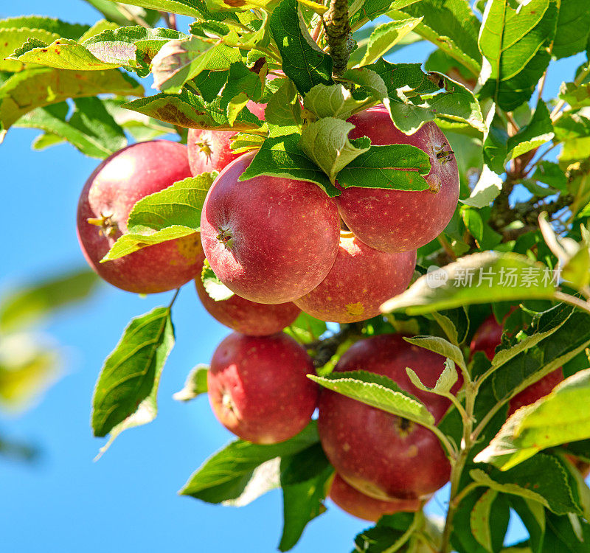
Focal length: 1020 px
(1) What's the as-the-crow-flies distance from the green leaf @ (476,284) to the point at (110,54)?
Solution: 10.8 inches.
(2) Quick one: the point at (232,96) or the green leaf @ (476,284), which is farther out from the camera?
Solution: The point at (232,96).
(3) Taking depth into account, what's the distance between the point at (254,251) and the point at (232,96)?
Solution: 3.7 inches.
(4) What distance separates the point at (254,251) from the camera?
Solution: 24.6 inches.
